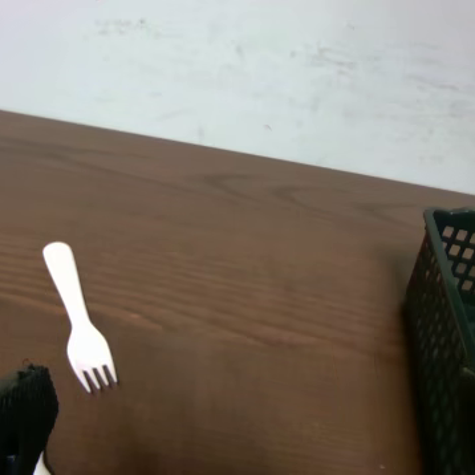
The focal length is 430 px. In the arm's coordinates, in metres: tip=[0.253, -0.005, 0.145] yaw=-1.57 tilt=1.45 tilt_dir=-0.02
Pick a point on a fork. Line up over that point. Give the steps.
Fork: at (74, 316)
Spot straight below the gripper: below the image
Error right in the image ~ -0.098 m
Error up in the image ~ 0.164 m
Image right, in the arm's axes = (cos(yaw), sin(yaw)) = (cos(-1.57), sin(-1.57)) = (0.001, -1.000)
Image up, in the arm's axes = (-sin(yaw), cos(yaw)) = (1.000, 0.001)
Move = error right * image right + error up * image up = -0.098 * (0.001, -1.000) + 0.164 * (1.000, 0.001) = (0.164, 0.098) m
Target = tip + move = (0.253, -0.005) + (0.164, 0.098) = (0.417, 0.093) m
Length of the move = sqrt(0.164**2 + 0.098**2) = 0.191 m
Lined up before moving (within 0.02 m)? 0.191 >= 0.02, so no
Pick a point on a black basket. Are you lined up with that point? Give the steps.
Black basket: at (433, 328)
Spot straight below the gripper: below the image
Error right in the image ~ 0.140 m
Error up in the image ~ 0.141 m
Image right, in the arm's axes = (cos(yaw), sin(yaw)) = (cos(-1.57), sin(-1.57)) = (0.001, -1.000)
Image up, in the arm's axes = (-sin(yaw), cos(yaw)) = (1.000, 0.001)
Move = error right * image right + error up * image up = 0.140 * (0.001, -1.000) + 0.141 * (1.000, 0.001) = (0.141, -0.140) m
Target = tip + move = (0.253, -0.005) + (0.141, -0.140) = (0.394, -0.145) m
Length of the move = sqrt(0.141**2 + (-0.140)**2) = 0.199 m
Lined up (within 0.02 m)? 0.199 >= 0.02, so no
